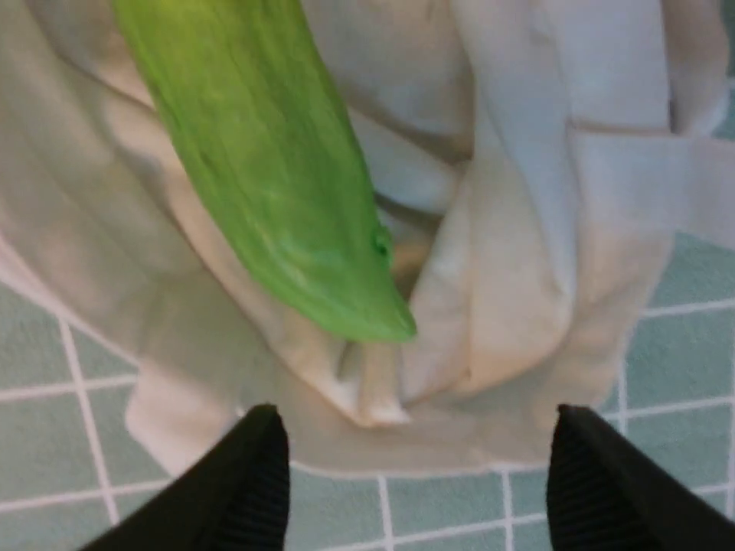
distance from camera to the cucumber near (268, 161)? 6.5 inches
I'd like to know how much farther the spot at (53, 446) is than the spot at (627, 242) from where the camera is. 2.1 inches
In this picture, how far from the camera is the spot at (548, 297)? 7.7 inches
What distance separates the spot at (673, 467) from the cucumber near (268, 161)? 8.2 inches
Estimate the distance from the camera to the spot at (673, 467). 10.7 inches
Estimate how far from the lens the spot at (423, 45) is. 8.4 inches
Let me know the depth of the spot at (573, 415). 4.2 inches
